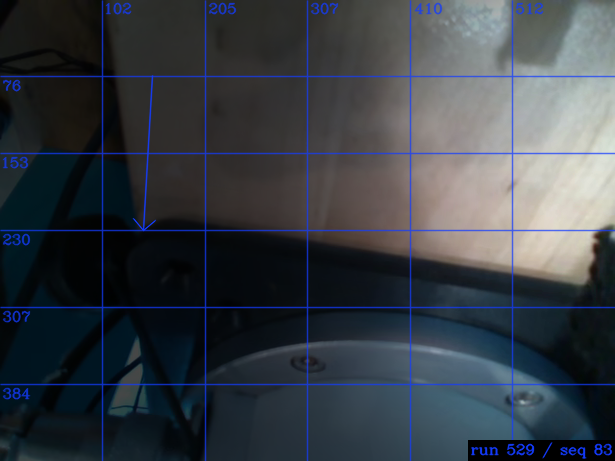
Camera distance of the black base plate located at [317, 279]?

About 138 millimeters from the camera.

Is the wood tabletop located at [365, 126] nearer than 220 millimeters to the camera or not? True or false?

true

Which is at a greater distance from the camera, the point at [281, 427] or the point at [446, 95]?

The point at [281, 427] lies farther out.

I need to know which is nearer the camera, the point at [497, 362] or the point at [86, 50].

It's the point at [497, 362].

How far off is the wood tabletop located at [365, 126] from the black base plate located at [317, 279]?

I get 42 millimeters.

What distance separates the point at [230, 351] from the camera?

The point at [230, 351] sits about 155 millimeters away.

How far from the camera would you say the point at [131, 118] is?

That's 117 millimeters.

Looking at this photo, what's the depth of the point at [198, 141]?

Somewhere near 119 millimeters.

